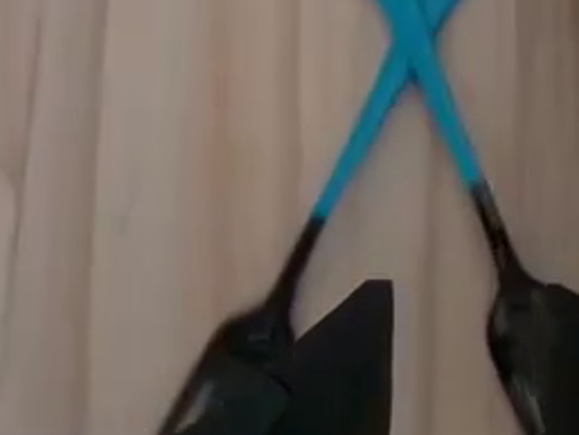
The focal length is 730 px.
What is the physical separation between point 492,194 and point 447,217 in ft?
0.046

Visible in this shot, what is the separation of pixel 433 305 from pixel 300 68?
0.076 m

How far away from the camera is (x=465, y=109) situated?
199 mm

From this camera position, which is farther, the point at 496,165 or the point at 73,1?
the point at 73,1

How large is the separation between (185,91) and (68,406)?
0.297 feet

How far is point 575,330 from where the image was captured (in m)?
0.084

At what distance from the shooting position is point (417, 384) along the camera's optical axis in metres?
0.193

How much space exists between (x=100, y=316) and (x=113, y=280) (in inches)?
0.40

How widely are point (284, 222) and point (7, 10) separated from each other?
0.330 feet

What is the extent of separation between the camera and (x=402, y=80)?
19.5 cm

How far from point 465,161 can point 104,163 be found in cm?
9.9

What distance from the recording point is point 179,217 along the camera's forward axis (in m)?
0.207

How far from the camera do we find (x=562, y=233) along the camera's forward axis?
19.1cm

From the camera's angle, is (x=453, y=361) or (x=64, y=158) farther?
(x=64, y=158)

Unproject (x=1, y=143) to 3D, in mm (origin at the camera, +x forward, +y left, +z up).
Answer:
(217, 79, 21)

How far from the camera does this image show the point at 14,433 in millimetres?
207

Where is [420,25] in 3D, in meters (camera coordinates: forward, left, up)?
(0.193, -0.035, 0.052)

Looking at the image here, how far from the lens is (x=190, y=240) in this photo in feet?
0.677

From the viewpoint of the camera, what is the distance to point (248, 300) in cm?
20.2

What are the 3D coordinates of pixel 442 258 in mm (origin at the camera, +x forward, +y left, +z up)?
(196, -42, -11)

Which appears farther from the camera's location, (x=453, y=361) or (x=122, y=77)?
(x=122, y=77)
